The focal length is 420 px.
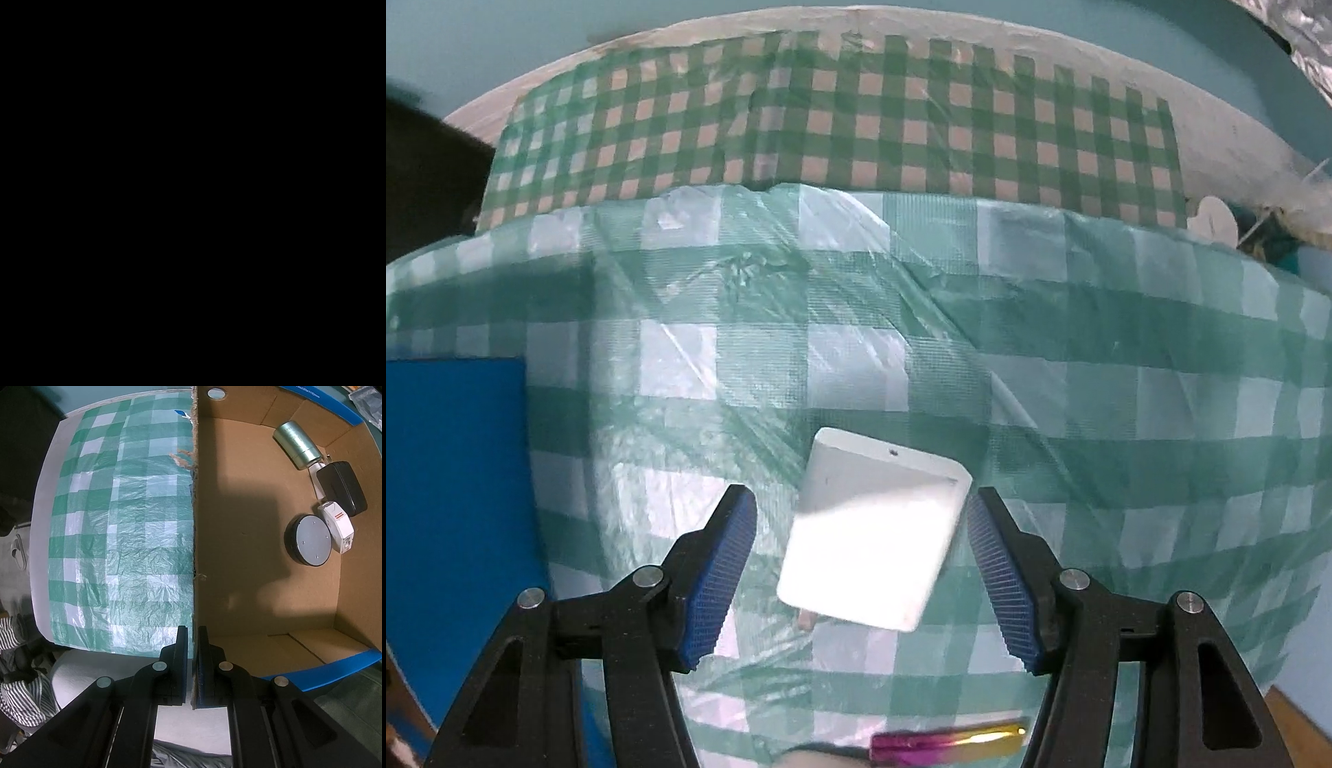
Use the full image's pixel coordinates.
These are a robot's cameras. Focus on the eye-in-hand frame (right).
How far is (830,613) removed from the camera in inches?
4.95

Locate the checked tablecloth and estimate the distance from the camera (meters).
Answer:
(1154, 425), 0.145 meters

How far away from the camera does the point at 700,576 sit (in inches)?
2.98

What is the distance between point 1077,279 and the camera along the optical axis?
14.3 centimetres

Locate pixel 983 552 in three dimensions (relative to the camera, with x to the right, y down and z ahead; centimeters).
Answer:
(3.3, 4.5, 10.2)

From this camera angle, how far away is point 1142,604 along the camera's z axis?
0.213ft

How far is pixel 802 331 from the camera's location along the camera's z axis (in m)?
0.149

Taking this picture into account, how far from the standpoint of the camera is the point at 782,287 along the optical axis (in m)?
0.148

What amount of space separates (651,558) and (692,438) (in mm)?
61

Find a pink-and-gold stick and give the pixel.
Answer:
(947, 749)

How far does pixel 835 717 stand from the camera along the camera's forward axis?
0.160 meters

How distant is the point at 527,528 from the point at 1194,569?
1.085ft

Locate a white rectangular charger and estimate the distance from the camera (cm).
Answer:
[876,535], 12.4 cm

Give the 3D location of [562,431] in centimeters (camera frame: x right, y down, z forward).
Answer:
(-13.3, 2.1, 15.6)

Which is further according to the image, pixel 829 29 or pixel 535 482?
pixel 829 29

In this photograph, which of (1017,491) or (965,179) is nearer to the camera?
(1017,491)

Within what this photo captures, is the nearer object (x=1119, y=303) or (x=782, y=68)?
(x=1119, y=303)

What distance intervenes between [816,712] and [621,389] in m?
0.175

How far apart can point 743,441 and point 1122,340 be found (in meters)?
0.151

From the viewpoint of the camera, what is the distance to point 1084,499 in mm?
148
